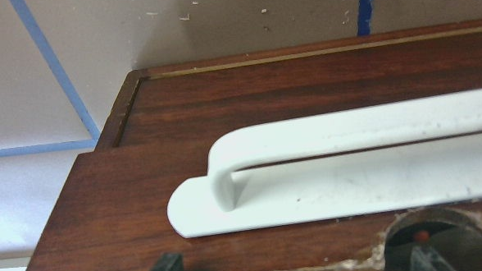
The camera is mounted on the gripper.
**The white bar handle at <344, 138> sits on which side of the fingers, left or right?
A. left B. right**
B. right

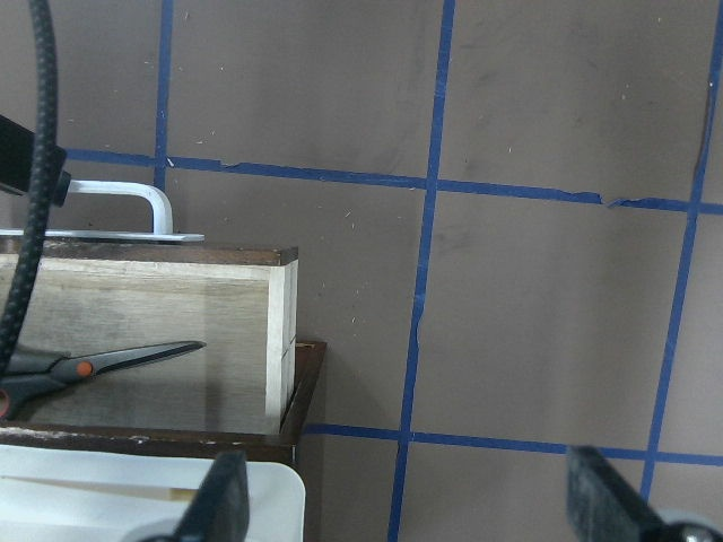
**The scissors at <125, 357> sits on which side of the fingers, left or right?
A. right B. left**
B. left

